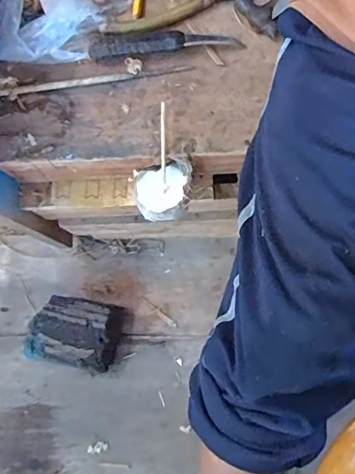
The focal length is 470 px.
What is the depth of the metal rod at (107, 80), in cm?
45.0
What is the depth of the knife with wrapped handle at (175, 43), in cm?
45.1
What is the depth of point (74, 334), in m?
0.632
